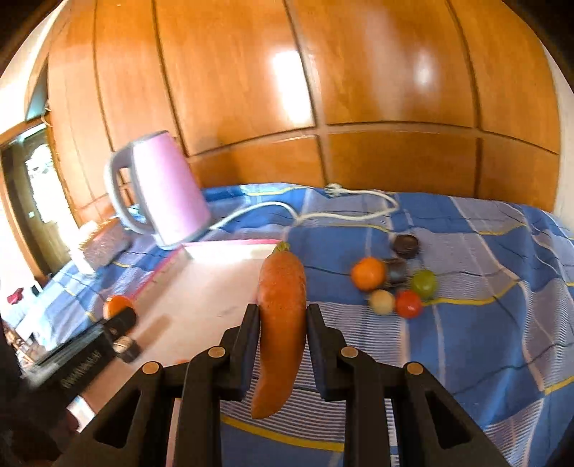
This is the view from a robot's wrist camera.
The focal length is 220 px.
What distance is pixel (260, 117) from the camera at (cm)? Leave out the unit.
44.1
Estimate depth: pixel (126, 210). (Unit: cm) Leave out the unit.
33.1
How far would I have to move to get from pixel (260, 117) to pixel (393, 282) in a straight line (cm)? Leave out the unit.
44.0
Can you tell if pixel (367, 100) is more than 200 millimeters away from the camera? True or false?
true
